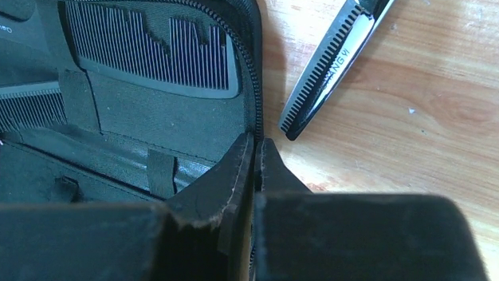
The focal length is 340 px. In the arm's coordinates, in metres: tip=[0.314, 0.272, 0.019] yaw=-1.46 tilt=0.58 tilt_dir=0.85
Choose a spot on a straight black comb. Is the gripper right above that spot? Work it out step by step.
Straight black comb: pixel (16, 107)
Where the gripper would land: (262, 135)
Offset right in the picture ≈ -0.151 m
Offset up in the picture ≈ -0.007 m (as if seen from straight overhead; perspective puts the point's pixel above the landing spot)
Picture right, in the arm's axes = (cos(yaw), sin(yaw)) = (cos(-1.46), sin(-1.46)) = (0.111, -0.994)
Picture up, in the arm's axes = (-sin(yaw), cos(yaw)) = (0.994, 0.111)
Move = offset right * picture right + offset up * picture up = -0.151 * (0.111, -0.994) + (-0.007) * (0.994, 0.111) = (-0.024, 0.149) m
Goal = tip + move = (0.314, 0.272) + (-0.024, 0.149) = (0.290, 0.421) m
Length of the move = sqrt((-0.024)^2 + 0.149^2) = 0.151 m
Lined up (within 0.02 m)? 0.151 >= 0.02, so no
